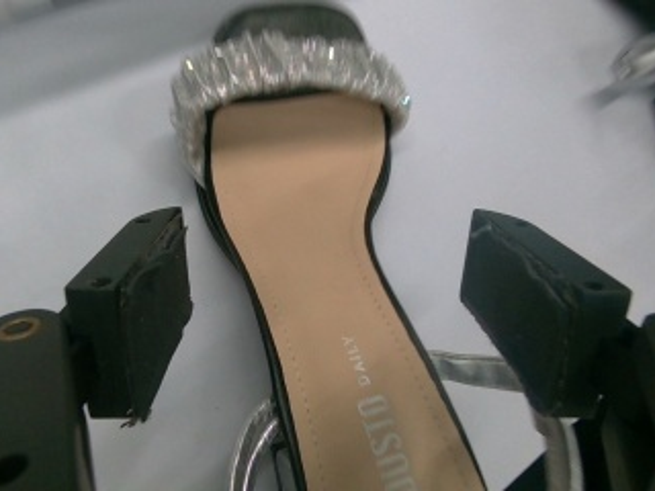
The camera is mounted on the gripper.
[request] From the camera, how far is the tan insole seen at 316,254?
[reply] 6.2 inches
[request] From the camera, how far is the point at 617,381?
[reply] 2.8 inches
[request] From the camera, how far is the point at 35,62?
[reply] 7.2 inches
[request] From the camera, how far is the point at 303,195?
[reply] 6.8 inches
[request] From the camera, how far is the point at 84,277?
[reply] 2.8 inches
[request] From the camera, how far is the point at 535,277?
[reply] 3.2 inches
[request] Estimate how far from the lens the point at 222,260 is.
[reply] 7.0 inches
